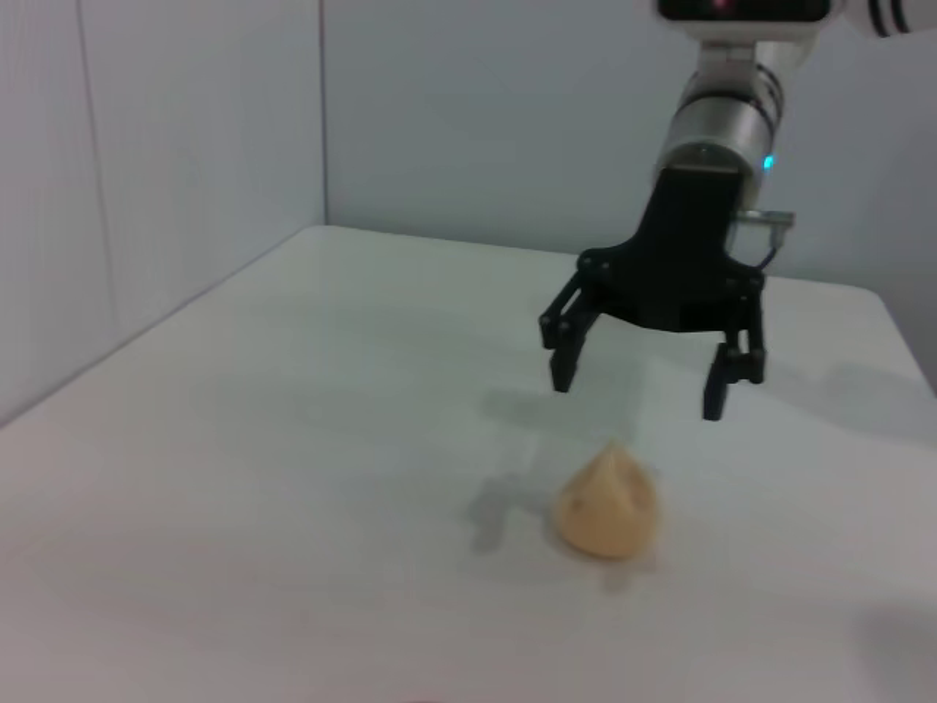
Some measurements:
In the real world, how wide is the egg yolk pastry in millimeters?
56 mm

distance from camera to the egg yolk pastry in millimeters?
456 mm

